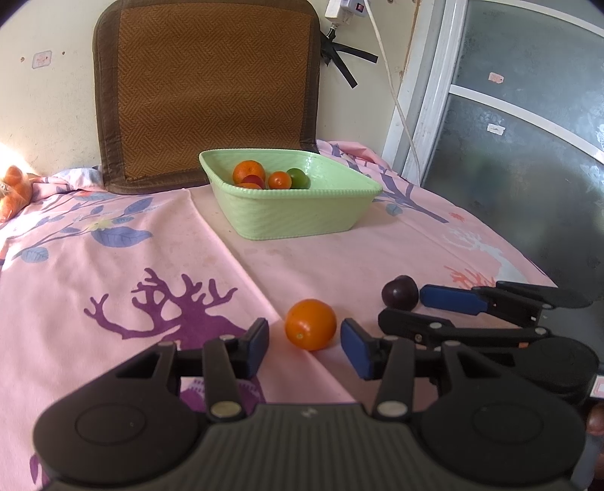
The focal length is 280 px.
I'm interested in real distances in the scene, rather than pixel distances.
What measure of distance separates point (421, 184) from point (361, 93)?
262 millimetres

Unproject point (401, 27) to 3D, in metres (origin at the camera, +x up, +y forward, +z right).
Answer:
(0.562, 0.478, 0.223)

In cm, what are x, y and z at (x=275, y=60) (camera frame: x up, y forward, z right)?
(33.8, 38.8, -5.6)

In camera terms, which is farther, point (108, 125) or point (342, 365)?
point (108, 125)

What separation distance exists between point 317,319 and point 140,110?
1.311 feet

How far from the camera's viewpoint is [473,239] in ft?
1.213

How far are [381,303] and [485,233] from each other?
0.322 metres

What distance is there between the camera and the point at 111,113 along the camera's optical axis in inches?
11.68

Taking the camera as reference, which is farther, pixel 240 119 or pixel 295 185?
pixel 240 119

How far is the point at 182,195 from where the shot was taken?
30.4cm

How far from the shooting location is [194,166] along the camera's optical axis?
0.412m

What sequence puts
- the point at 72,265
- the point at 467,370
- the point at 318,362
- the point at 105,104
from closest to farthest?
the point at 467,370
the point at 318,362
the point at 72,265
the point at 105,104

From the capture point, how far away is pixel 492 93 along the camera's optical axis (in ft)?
1.381

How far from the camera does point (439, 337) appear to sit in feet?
0.446

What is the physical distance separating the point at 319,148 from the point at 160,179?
1.055ft

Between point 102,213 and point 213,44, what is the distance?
0.299 metres

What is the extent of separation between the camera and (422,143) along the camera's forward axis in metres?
0.593

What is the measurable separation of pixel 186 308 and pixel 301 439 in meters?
0.144

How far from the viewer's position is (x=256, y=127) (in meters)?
0.445

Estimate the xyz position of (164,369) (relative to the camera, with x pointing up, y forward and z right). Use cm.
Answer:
(-3.3, 7.3, -4.4)

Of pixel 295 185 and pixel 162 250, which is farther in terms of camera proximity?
pixel 295 185

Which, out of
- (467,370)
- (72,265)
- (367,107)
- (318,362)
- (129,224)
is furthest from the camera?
(367,107)

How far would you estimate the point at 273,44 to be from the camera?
366 mm
